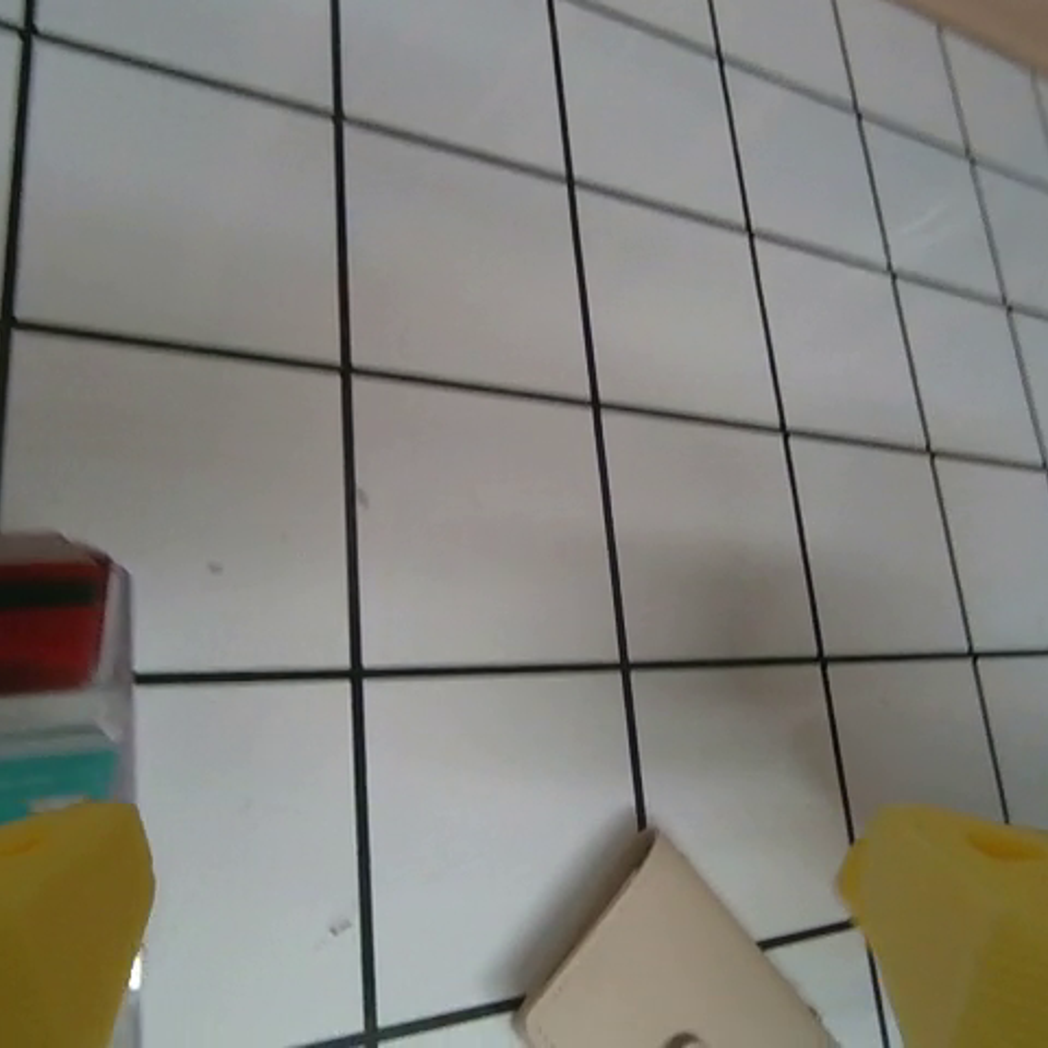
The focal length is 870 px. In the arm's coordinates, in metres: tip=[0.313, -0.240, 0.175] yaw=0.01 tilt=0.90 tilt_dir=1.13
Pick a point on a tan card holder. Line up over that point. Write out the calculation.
Tan card holder: at (664, 972)
Where the gripper would land: (202, 824)
Gap right in the picture ≈ 0.145 m
Gap up in the picture ≈ -0.044 m
Picture right, in the arm's axes = (cos(yaw), sin(yaw)) = (cos(0.01), sin(0.01)) = (1.000, 0.010)
Picture up, in the arm's axes = (-sin(yaw), cos(yaw)) = (-0.010, 1.000)
Move = gap right × picture right + gap up × picture up = 0.145 × (1.000, 0.010) + (-0.044) × (-0.010, 1.000) = (0.145, -0.043) m
Target = tip + move = (0.313, -0.240) + (0.145, -0.043) = (0.458, -0.283) m
Length of the move = √(0.145² + (-0.043)²) = 0.151 m
Lined up already (within 0.02 m)? 0.151 ≥ 0.02, so no
